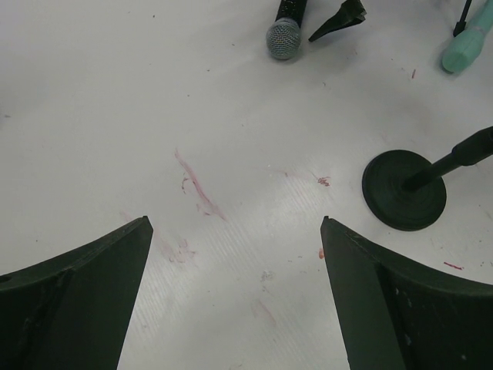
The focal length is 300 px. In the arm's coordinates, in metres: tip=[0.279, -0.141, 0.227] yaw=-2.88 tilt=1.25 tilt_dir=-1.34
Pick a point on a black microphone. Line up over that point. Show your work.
Black microphone: pixel (283, 38)
Going straight down, the gripper lands at: (226, 272)
Error right in the picture ≈ 0.068 m
Error up in the picture ≈ 0.303 m
Picture right, in the arm's axes = (cos(yaw), sin(yaw)) = (cos(-2.88), sin(-2.88)) = (-0.966, -0.259)
Picture up, in the arm's axes = (-sin(yaw), cos(yaw)) = (0.259, -0.966)
Move = error right × picture right + error up × picture up = 0.068 × (-0.966, -0.259) + 0.303 × (0.259, -0.966) = (0.013, -0.310) m
Target = tip + move = (0.279, -0.141) + (0.013, -0.310) = (0.292, -0.451) m
Distance to move = √(0.013² + (-0.310)²) = 0.310 m
Lined up to begin with (within 0.02 m)? 0.310 ≥ 0.02, so no
